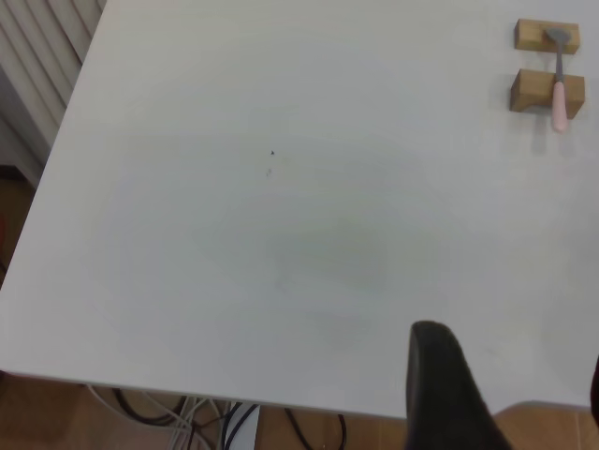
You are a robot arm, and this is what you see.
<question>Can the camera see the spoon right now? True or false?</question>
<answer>true</answer>
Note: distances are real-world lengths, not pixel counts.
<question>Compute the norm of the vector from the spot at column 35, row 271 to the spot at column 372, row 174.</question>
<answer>31.6 centimetres</answer>
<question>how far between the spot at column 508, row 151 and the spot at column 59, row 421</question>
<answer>138.3 centimetres</answer>
